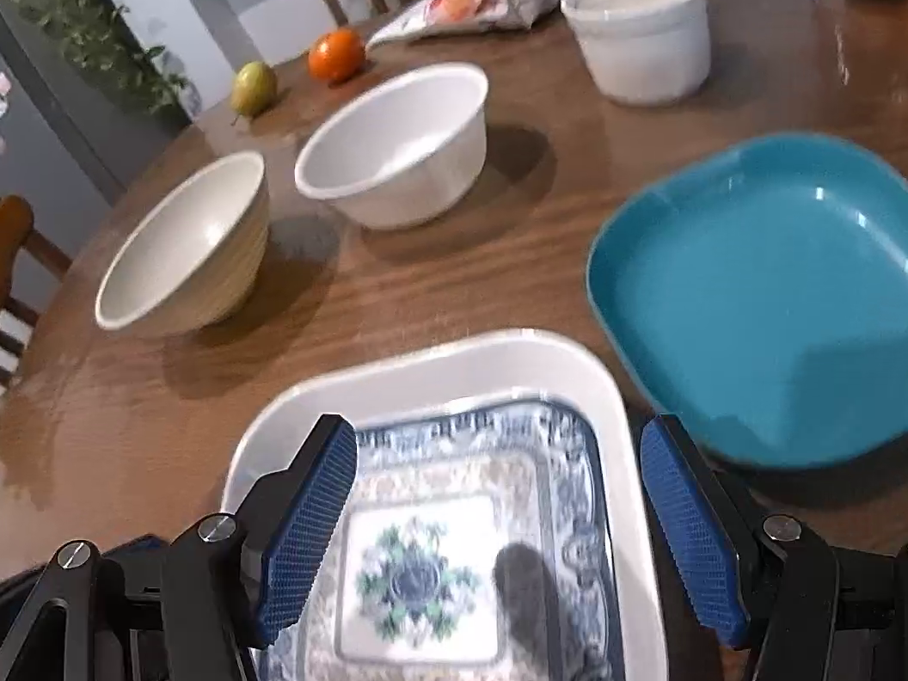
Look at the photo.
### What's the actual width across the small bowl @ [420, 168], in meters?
~0.090 m

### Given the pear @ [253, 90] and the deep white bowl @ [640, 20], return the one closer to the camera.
The deep white bowl

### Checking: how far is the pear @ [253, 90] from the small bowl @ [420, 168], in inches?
~15.7 in

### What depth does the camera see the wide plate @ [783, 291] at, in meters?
~0.165 m

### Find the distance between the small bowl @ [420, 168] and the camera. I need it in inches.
~8.9 in

